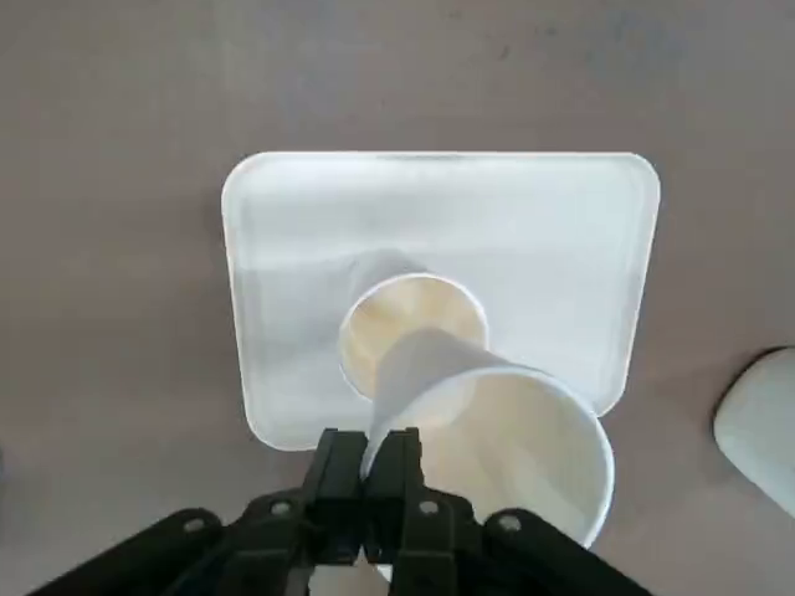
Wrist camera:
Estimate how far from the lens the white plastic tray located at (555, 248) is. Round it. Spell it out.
Thirty-six centimetres

